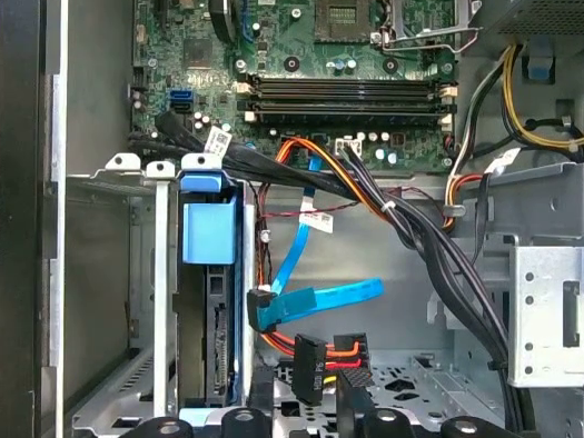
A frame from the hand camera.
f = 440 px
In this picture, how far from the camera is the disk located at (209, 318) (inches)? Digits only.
7.7
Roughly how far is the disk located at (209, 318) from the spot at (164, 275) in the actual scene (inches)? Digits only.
1.1
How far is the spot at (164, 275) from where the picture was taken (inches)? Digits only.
7.6
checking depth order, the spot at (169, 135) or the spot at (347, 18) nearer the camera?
spot at (169, 135)
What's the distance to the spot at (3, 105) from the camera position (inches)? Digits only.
6.7
